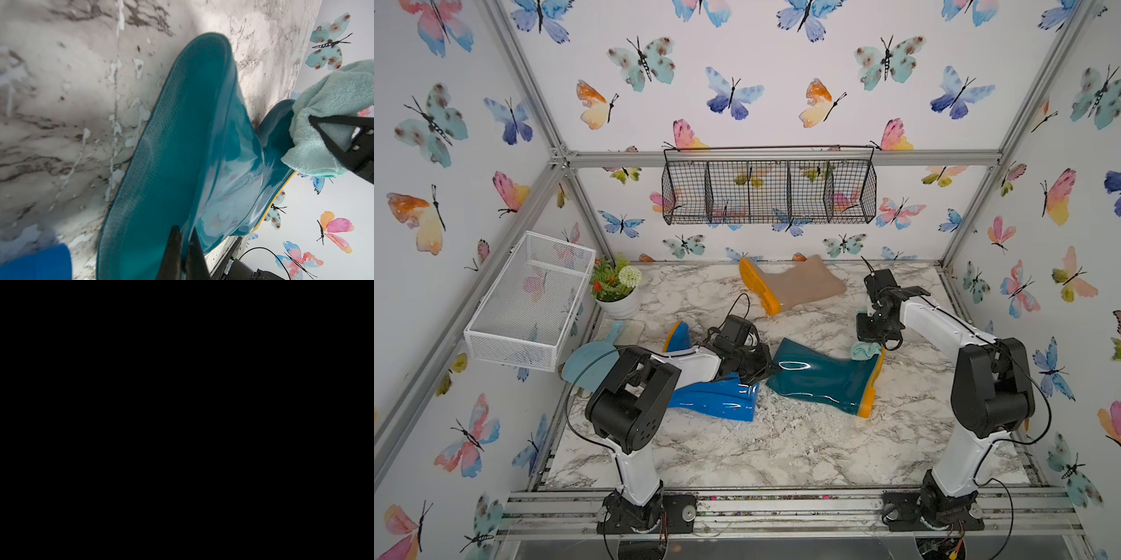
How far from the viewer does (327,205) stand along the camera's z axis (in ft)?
1.846

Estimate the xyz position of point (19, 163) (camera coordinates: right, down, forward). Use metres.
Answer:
(-0.068, 0.009, 0.060)

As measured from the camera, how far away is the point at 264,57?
24.9 cm

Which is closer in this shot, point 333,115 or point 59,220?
point 59,220

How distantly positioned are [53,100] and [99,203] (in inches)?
2.34

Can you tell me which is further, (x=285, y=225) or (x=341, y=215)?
(x=285, y=225)

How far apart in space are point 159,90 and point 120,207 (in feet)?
0.255

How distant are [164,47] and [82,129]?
0.219ft

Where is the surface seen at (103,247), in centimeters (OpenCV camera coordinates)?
(-5.6, 6.8, 10.0)

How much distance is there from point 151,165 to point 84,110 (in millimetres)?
50

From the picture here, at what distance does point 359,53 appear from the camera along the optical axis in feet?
1.642

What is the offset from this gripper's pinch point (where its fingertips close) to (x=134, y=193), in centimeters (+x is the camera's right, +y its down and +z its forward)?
(-3.1, -1.9, 0.9)

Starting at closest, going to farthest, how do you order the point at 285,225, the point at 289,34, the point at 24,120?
the point at 24,120, the point at 289,34, the point at 285,225

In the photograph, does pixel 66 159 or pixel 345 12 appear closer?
pixel 66 159

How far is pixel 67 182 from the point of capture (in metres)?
0.075

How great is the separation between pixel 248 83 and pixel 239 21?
0.271 ft

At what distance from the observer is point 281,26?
0.269 m

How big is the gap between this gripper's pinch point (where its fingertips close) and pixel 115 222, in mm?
43

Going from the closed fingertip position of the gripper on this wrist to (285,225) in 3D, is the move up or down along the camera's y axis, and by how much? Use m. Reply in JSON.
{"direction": "down", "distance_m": 0.268}

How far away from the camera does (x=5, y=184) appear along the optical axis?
0.190 feet

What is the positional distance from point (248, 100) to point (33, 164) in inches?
9.82

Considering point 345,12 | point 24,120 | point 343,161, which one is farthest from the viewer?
point 345,12

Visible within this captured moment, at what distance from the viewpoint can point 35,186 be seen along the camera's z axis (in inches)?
2.58

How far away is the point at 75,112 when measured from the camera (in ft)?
0.232

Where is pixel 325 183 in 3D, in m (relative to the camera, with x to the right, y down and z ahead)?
(0.474, 0.140, 0.563)

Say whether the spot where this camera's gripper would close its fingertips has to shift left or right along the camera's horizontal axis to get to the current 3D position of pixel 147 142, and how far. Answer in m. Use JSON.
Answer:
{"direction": "left", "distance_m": 0.021}

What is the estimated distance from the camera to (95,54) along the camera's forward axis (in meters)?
0.071
